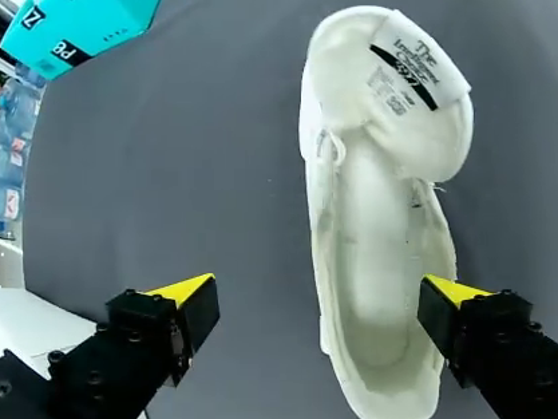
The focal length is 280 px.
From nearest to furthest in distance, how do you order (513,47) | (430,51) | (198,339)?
(430,51) < (198,339) < (513,47)

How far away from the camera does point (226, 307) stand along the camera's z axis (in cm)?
24.7

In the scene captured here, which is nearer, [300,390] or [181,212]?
[300,390]

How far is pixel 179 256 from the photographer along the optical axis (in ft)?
0.86

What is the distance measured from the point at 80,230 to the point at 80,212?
24mm

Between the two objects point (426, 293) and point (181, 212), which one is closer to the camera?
point (426, 293)

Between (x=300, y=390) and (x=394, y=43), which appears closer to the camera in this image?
(x=394, y=43)

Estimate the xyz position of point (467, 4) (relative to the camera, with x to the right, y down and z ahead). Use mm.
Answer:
(218, -240, 212)

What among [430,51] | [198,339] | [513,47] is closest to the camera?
[430,51]

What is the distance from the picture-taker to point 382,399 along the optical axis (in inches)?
4.66

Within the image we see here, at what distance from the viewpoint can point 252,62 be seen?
0.27m

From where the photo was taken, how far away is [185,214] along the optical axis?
266 millimetres

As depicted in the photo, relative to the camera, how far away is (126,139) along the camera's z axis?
0.30 metres

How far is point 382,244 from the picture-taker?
0.620ft

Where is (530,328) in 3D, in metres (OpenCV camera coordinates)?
(0.065, 0.036, 0.049)

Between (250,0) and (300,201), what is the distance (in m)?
0.26

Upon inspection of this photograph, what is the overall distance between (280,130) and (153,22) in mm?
284

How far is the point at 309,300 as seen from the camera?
0.753ft

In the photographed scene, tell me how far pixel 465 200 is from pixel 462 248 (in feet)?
0.14

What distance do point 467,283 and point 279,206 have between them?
17.8 centimetres

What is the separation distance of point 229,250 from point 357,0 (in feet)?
0.99

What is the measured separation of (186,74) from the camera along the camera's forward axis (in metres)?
0.29

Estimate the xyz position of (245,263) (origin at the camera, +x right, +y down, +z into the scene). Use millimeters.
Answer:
(-30, 47, 246)
